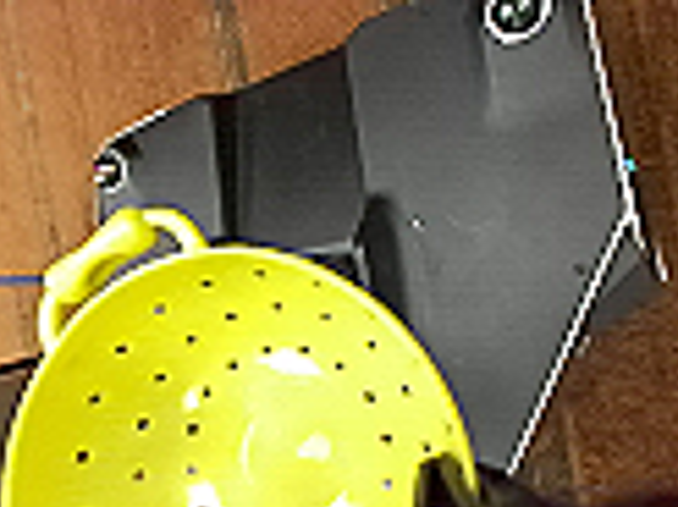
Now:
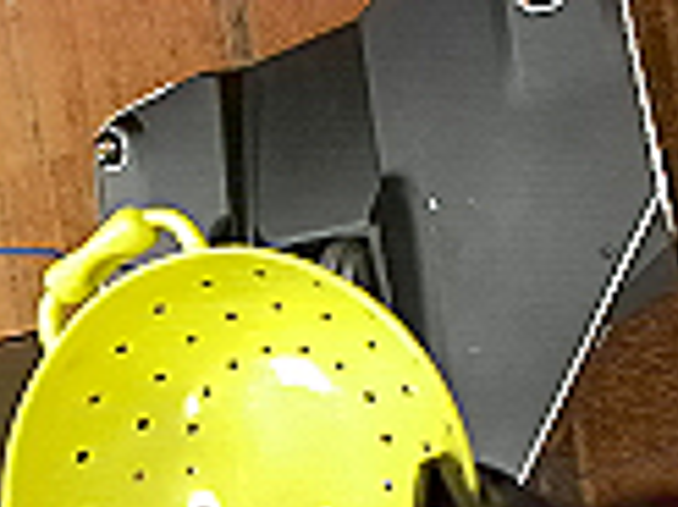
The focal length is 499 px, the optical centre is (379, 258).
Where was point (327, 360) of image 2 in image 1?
moved
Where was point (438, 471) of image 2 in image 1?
on the gripper
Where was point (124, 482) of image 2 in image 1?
moved
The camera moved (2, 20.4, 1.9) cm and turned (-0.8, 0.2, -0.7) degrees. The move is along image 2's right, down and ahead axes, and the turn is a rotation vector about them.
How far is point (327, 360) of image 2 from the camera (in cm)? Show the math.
Same point in image 1: it moved, so can't triangulate
Depth ≈ 14.4 cm
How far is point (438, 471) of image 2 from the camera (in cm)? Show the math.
Same point in image 1: it moves with the camera, so can't triangulate
Depth ≈ 11.9 cm
